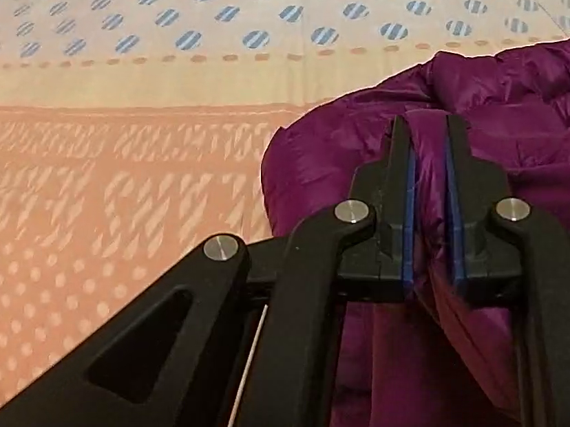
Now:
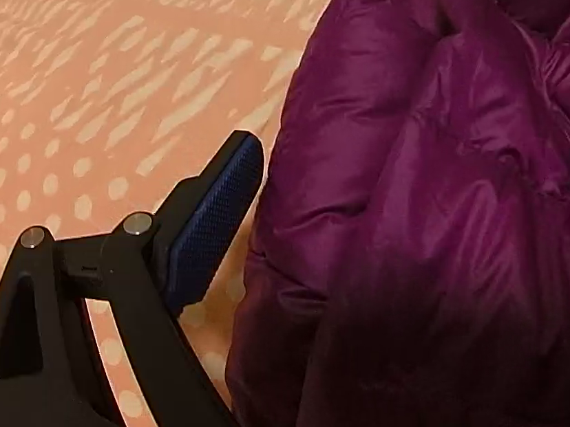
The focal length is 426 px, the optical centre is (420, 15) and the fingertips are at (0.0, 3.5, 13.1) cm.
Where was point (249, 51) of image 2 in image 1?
[213, 180]
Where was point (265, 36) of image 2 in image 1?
[218, 168]
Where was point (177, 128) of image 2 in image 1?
[191, 231]
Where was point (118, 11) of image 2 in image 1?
[104, 169]
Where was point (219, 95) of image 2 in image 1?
[207, 208]
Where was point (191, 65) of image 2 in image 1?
[180, 195]
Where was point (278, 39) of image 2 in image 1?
[227, 169]
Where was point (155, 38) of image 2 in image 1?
[145, 184]
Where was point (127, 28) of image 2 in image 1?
[118, 181]
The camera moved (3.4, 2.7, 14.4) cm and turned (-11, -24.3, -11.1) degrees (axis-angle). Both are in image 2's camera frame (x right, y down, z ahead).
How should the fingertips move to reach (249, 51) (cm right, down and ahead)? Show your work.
In image 1: (213, 180)
Lens distortion: too large to triangulate
Depth ≈ 16.9 cm
Right of the camera ≈ -7.2 cm
Down from the camera ≈ 1.5 cm
Offset = (right, down, depth) - fingertips = (-7.2, 1.5, 16.9) - (0.0, 3.5, 13.1) = (-7.2, -2.0, 3.8) cm
Between the fingers? no
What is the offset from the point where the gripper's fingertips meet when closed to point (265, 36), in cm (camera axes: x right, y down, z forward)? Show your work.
In image 1: (218, 168)
Lens distortion: too large to triangulate
Depth ≈ 17.6 cm
Right of the camera ≈ -6.7 cm
Down from the camera ≈ 0.9 cm
Offset = (right, down, depth) - fingertips = (-6.7, 0.9, 17.6) - (0.0, 3.5, 13.1) = (-6.7, -2.6, 4.5) cm
Between the fingers? no
